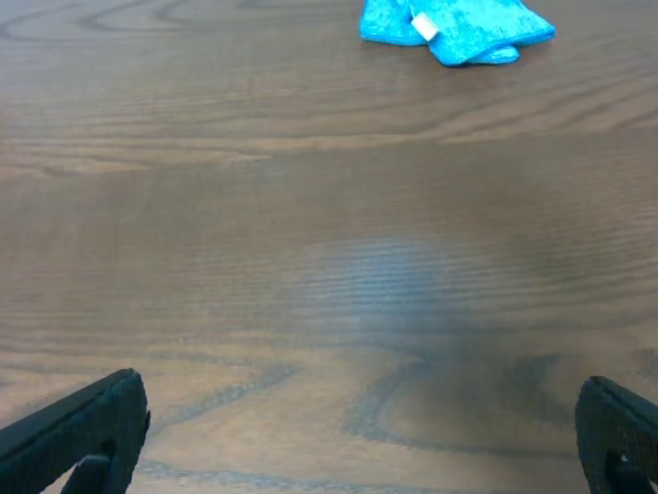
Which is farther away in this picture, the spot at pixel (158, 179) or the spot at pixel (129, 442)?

spot at pixel (158, 179)

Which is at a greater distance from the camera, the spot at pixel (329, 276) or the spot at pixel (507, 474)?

spot at pixel (329, 276)

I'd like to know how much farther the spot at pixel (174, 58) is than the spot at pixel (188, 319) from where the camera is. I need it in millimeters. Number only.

164

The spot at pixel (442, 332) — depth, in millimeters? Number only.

278

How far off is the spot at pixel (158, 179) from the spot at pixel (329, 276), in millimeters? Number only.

180

